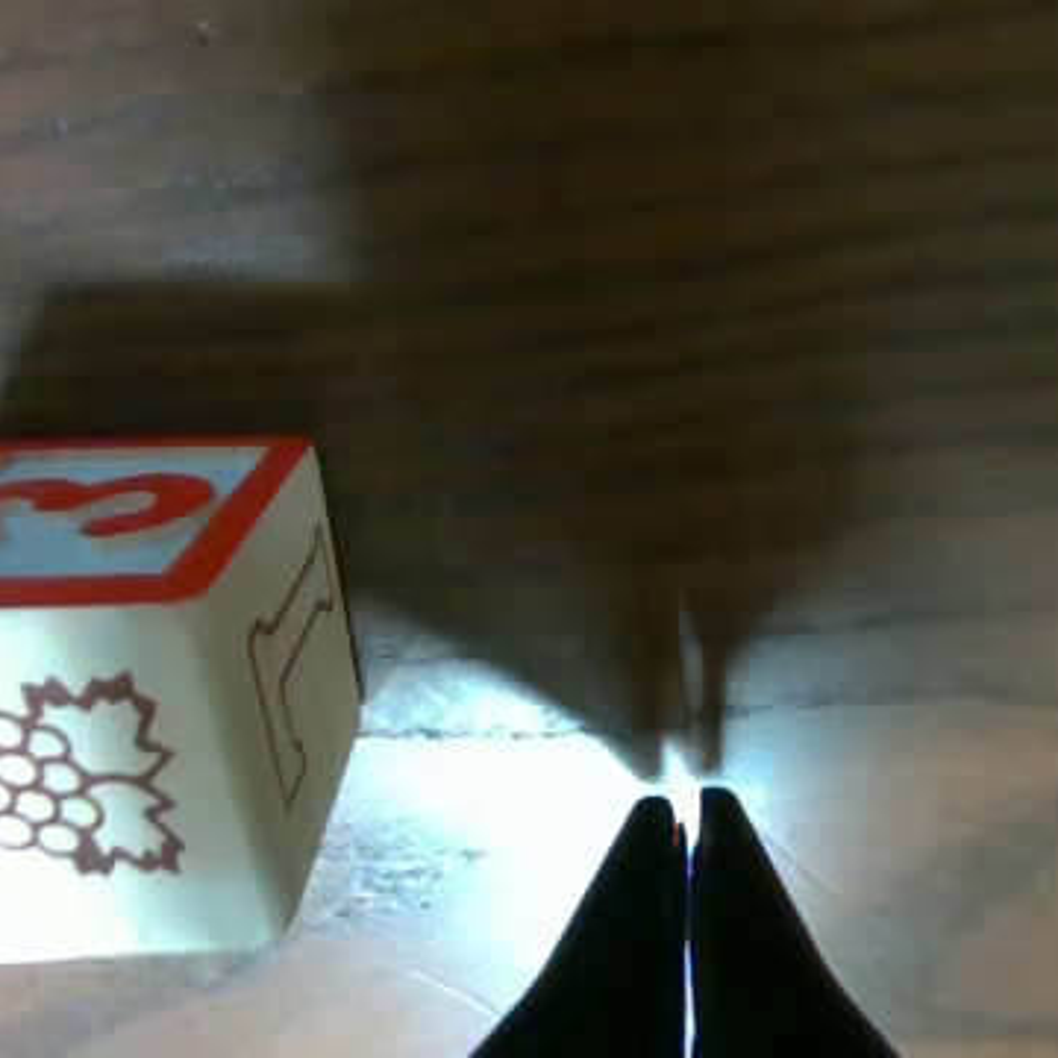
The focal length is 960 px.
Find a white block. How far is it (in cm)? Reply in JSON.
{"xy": [48, 674], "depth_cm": 6.3}
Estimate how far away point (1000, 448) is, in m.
0.09
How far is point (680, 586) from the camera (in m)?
0.09
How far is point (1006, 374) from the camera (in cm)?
8.6
